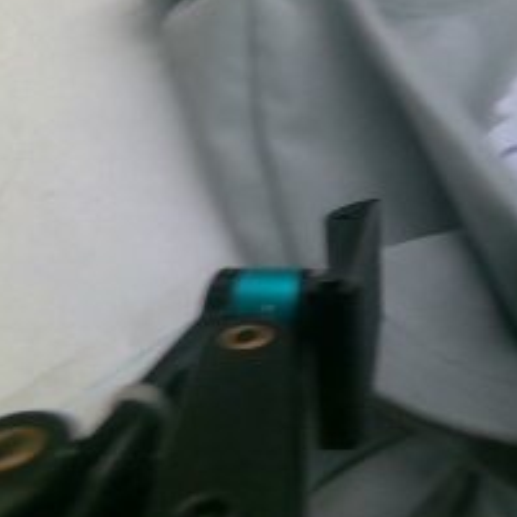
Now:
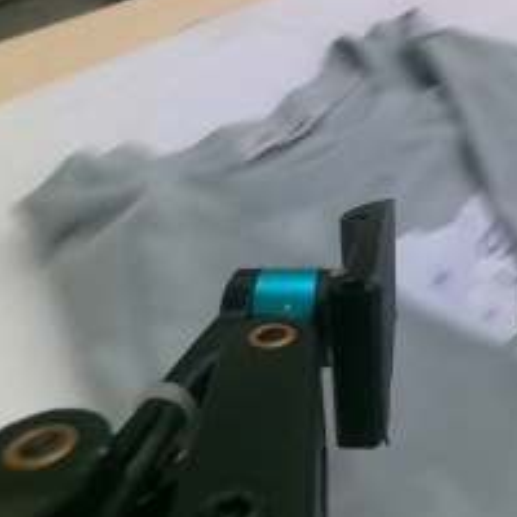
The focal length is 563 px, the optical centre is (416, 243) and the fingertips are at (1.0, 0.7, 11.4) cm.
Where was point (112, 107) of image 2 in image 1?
out of view
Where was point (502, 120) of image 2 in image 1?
out of view
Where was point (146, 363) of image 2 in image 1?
[260, 139]
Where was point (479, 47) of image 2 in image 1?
out of view
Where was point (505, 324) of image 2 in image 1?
out of view
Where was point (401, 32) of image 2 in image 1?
out of view
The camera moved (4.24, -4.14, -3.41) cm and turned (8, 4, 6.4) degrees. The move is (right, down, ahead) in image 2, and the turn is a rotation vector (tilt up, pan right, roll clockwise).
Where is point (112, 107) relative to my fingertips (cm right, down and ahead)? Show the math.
In image 1: out of view, so can't triangulate
Depth ≈ 28.8 cm
Right of the camera ≈ -15.7 cm
Down from the camera ≈ -7.0 cm
Offset = (right, down, depth) - fingertips = (-15.7, -7.0, 28.8) - (1.0, 0.7, 11.4) = (-16.7, -7.7, 17.4) cm
Between the fingers? no
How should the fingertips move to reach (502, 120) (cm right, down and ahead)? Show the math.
In image 1: out of view, so can't triangulate
Depth ≈ 29.5 cm
Right of the camera = (x - centre x) · depth / focal length = (502 - 416) · 29.5 / 563 = 4.5 cm
Down from the camera = (y - centre y) · depth / focal length = (120 - 243) · 29.5 / 563 = -6.4 cm
Offset = (right, down, depth) - fingertips = (4.5, -6.4, 29.5) - (1.0, 0.7, 11.4) = (3.5, -7.1, 18.1) cm
Between the fingers? no
